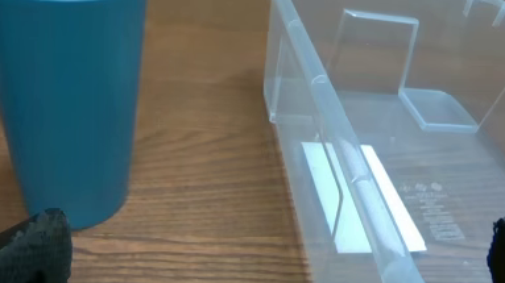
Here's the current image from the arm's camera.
Would nudging the blue cup at (x=75, y=111) a little to the right in the camera's view make the gap between the blue cup at (x=75, y=111) and the gripper smaller or larger? -> Smaller
During a right-to-left gripper sweep in the camera's view, is the blue cup at (x=75, y=111) reached after or before the gripper's present spot? -> After
